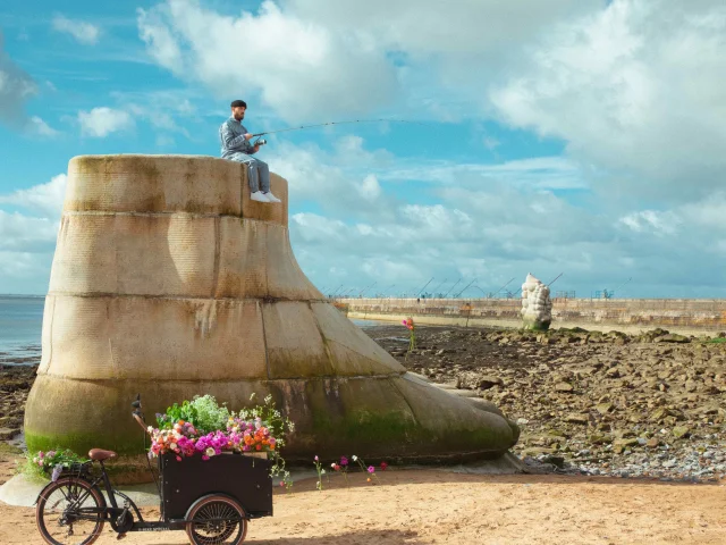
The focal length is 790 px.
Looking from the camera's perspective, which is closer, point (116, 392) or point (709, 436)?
point (116, 392)

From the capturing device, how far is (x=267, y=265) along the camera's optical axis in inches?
392

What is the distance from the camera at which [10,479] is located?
31.9 feet

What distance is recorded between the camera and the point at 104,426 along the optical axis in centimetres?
898

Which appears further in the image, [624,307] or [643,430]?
[624,307]

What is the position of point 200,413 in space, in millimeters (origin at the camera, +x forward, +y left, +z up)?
(7148, 1471, -1277)

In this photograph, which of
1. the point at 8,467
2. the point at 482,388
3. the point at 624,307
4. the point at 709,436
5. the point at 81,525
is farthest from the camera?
the point at 624,307

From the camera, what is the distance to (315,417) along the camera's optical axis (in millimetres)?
9625

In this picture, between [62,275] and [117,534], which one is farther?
[62,275]

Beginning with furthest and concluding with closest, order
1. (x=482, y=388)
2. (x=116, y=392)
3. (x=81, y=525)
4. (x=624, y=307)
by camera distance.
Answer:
(x=624, y=307) → (x=482, y=388) → (x=116, y=392) → (x=81, y=525)

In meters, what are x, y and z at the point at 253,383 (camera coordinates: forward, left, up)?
(9.48, 1.31, -1.33)

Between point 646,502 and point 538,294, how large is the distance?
36.2m

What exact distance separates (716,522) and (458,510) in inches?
96.6

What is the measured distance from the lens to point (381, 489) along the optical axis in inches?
345

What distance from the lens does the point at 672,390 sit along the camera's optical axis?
1930 centimetres

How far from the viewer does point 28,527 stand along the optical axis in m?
7.95

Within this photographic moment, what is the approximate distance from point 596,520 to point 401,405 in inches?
122

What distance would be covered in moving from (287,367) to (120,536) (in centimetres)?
328

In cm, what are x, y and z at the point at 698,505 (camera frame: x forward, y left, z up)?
(830, -352, -245)

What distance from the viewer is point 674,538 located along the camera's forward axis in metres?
6.97

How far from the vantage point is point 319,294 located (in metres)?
10.8

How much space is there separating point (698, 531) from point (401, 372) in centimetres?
437

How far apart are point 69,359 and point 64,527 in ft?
7.10
